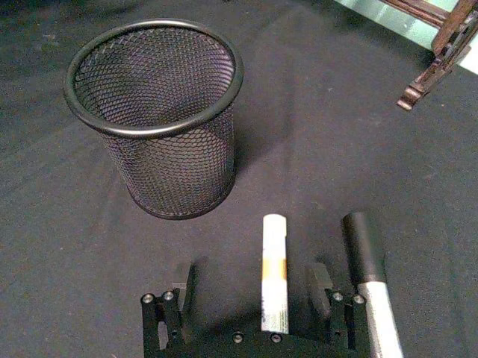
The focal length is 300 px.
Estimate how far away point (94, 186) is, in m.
0.218
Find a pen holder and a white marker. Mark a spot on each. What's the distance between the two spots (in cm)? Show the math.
Pen holder: at (149, 132), depth: about 12.5 cm
White marker: at (275, 253), depth: about 18.0 cm
Difference in the image plane: about 9.0 cm
Depth difference = 18.0 - 12.5 = 5.5 cm
Total distance = sqrt(difference in the image plane^2 + depth difference^2) = sqrt(9.0^2 + 5.5^2) = 10.5 cm
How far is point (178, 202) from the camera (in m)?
0.189
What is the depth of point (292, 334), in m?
0.169
